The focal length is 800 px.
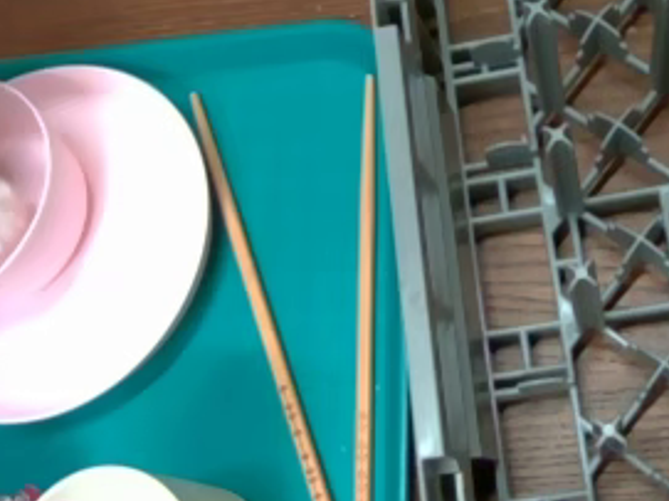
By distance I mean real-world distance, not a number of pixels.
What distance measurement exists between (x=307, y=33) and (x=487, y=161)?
12.5 centimetres

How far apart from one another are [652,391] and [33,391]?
29.5cm

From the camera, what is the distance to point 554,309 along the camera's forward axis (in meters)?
0.347

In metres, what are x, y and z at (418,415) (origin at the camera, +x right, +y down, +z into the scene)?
(0.028, 0.053, 0.258)

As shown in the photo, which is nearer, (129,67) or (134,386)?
(134,386)

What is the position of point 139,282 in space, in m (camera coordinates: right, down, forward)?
(-0.094, 0.016, 0.419)

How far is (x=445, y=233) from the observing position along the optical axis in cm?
31.4

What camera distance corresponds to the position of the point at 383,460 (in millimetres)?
355

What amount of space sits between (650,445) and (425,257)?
13.1 centimetres

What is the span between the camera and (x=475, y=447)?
0.290 metres

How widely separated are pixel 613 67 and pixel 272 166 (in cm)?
17.7

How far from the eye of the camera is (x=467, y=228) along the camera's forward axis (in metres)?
0.359

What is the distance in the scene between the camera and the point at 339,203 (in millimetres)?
400

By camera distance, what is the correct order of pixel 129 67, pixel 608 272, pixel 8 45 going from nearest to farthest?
pixel 608 272 → pixel 129 67 → pixel 8 45

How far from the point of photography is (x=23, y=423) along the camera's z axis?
42.6cm

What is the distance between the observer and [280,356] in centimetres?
38.2

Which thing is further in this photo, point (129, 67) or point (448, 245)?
point (129, 67)

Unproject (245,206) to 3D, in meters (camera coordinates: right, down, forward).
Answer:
(-0.042, -0.022, 0.418)

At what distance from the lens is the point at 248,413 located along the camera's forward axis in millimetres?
385

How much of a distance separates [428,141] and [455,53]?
0.090 meters

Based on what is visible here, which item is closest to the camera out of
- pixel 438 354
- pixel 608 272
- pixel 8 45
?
pixel 438 354

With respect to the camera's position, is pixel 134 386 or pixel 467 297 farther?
pixel 134 386

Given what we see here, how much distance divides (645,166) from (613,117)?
0.032 m
